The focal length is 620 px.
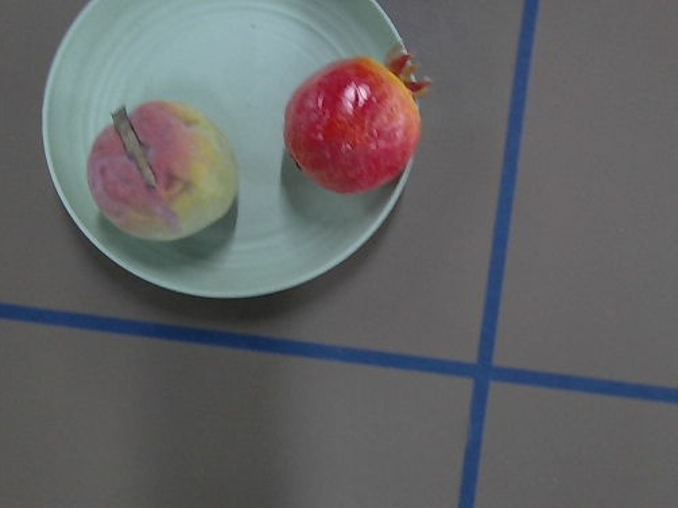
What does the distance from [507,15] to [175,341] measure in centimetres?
30.8

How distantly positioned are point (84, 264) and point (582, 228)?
1.066ft

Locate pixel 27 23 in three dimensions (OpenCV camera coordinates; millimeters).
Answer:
(-204, -151, 406)

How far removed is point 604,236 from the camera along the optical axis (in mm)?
412

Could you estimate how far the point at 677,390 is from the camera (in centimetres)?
40.7

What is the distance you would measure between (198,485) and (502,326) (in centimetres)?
21.8

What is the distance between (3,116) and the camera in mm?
400

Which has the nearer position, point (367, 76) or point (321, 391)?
point (367, 76)

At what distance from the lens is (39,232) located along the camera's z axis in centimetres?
39.6

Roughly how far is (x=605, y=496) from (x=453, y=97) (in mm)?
278

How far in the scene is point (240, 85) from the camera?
403 millimetres

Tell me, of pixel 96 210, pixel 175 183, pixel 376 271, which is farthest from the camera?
pixel 376 271

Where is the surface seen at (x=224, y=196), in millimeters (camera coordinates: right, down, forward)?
(-65, -33, 353)

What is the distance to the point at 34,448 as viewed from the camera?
38.6 cm

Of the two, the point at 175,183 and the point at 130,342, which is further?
the point at 130,342

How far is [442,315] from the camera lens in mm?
404

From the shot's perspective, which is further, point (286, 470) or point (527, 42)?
point (527, 42)

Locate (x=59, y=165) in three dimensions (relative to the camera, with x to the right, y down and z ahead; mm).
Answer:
(-166, -53, 369)

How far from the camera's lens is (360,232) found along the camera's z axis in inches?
14.90

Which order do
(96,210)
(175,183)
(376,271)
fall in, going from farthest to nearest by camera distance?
(376,271) → (96,210) → (175,183)

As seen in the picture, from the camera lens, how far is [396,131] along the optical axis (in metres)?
0.34

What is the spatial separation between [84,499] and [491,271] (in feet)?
0.97

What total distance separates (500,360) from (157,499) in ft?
0.77
